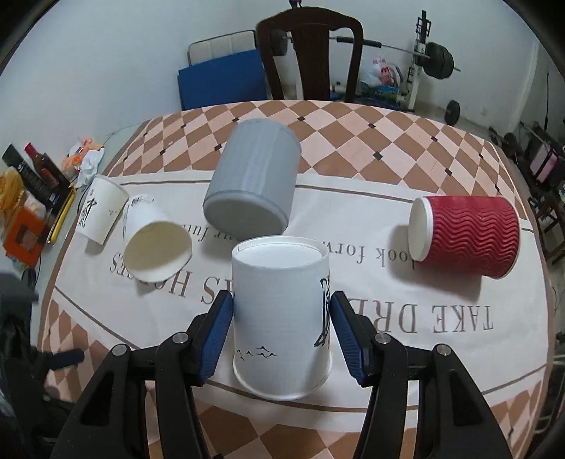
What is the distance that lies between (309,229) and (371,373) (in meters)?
0.184

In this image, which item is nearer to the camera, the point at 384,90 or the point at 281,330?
the point at 281,330

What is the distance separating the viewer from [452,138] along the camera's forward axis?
0.303 m

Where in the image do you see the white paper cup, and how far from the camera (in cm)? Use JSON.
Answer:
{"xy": [283, 318], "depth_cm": 10.2}

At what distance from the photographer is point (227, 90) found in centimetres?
77.1

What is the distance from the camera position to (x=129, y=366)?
5.7cm

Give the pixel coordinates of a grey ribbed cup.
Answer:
[253, 184]

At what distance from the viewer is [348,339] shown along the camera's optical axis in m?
0.087

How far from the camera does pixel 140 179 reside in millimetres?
324

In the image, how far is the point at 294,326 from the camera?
0.102 metres

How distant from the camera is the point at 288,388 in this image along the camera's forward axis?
0.105 m

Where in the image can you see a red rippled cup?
(466, 237)

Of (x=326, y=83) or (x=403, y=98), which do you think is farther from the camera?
(x=403, y=98)

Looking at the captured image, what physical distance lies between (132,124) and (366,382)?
0.990 meters

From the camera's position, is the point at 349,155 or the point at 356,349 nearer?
the point at 356,349

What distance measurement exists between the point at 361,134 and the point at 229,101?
0.749m

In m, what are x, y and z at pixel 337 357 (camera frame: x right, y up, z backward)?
(0.050, -0.105, -0.166)

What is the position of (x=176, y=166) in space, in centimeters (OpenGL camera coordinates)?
(-17.8, 12.3, -32.3)

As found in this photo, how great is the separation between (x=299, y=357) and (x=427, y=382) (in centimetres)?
6.8

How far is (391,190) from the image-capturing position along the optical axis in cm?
25.4
